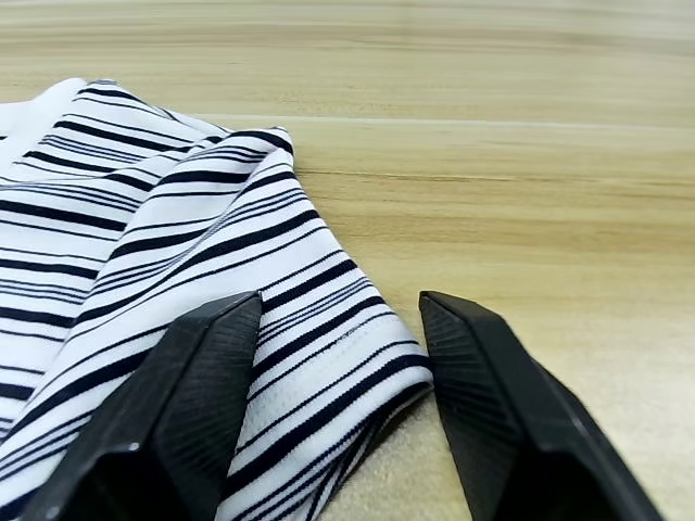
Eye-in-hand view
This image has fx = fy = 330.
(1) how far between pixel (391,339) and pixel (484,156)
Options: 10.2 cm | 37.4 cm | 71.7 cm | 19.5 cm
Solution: 10.2 cm
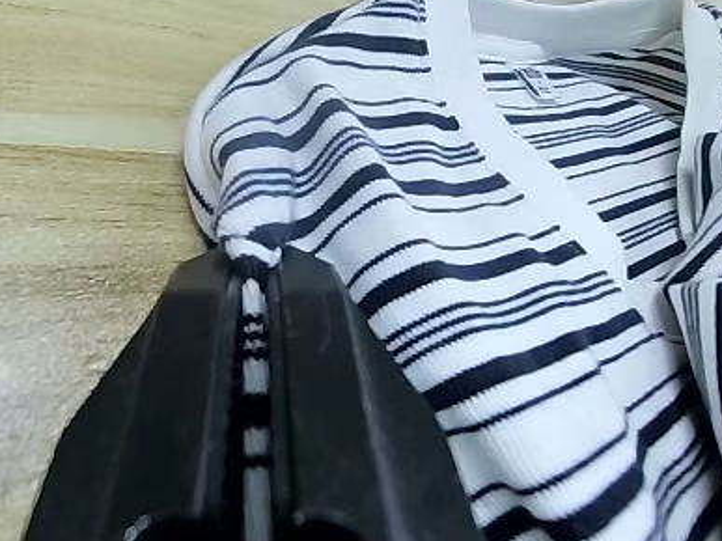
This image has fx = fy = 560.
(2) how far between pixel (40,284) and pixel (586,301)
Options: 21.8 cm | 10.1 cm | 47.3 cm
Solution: 10.1 cm
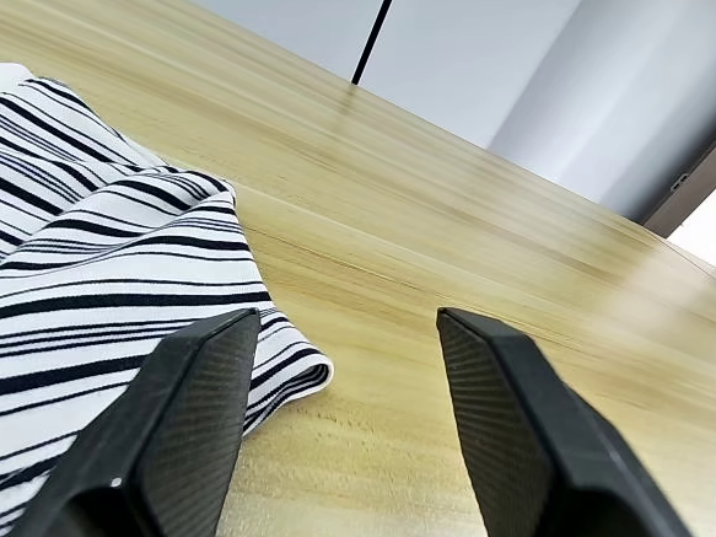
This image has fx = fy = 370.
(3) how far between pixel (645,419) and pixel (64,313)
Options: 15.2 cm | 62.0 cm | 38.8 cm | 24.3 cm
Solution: 24.3 cm
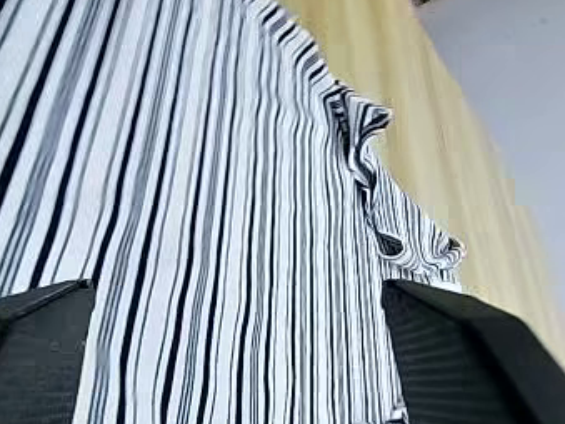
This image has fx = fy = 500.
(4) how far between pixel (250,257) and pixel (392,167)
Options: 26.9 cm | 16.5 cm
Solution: 26.9 cm
